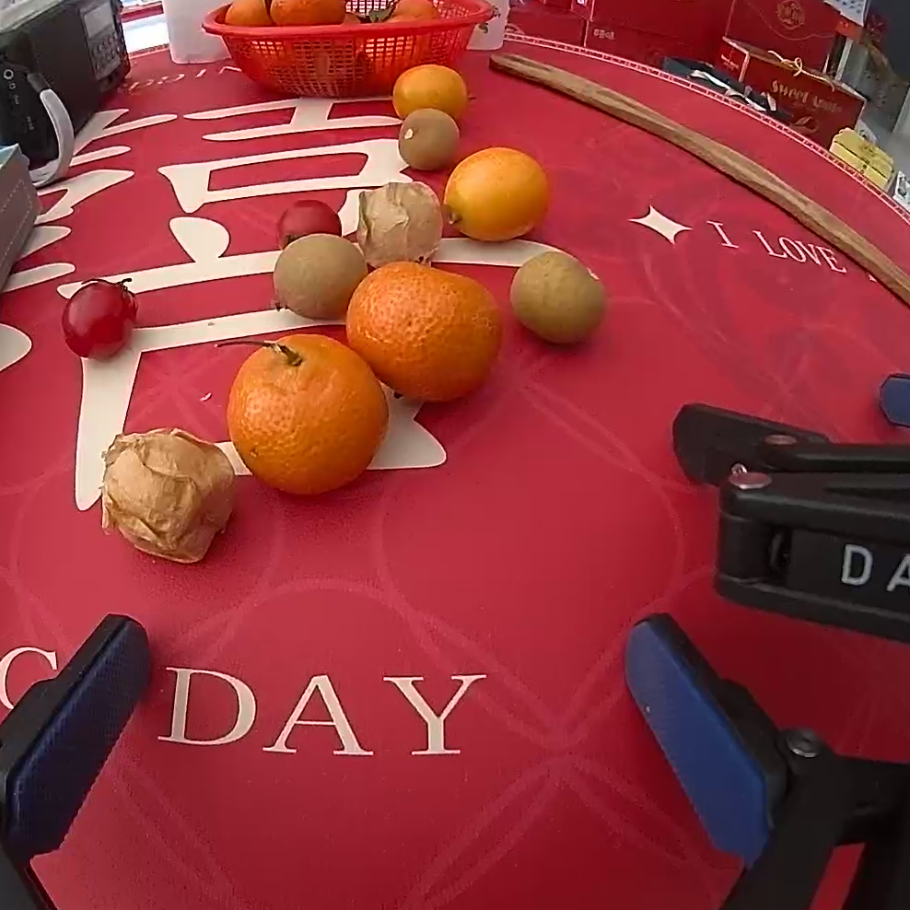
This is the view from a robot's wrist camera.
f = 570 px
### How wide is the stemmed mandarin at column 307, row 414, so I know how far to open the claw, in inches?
1.3

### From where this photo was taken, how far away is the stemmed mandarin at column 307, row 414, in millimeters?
111

